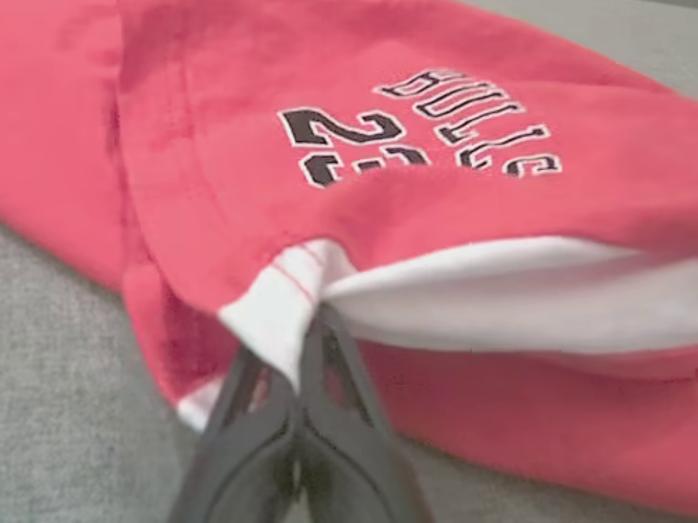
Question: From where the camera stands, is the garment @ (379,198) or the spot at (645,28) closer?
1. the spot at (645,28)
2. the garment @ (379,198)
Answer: 2

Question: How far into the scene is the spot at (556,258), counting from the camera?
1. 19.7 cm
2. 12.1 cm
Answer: 2

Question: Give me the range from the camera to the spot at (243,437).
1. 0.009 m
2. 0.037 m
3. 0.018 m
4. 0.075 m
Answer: 4

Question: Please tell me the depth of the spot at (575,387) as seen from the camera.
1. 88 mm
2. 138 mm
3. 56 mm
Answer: 2

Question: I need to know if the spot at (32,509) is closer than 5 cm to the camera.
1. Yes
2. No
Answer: 2

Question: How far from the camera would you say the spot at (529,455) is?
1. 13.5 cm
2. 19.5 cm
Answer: 1

